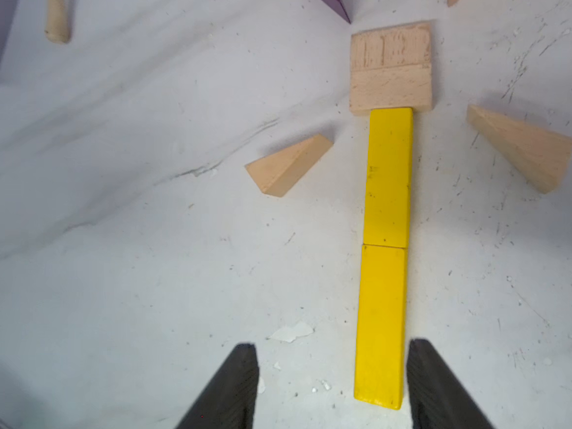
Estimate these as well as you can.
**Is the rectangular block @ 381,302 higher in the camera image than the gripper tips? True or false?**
True.

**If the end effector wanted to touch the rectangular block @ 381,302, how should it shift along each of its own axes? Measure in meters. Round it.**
You'd move 0.03 m right, 0.08 m down and 0.10 m forward.

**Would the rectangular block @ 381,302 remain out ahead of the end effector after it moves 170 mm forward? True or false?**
False.

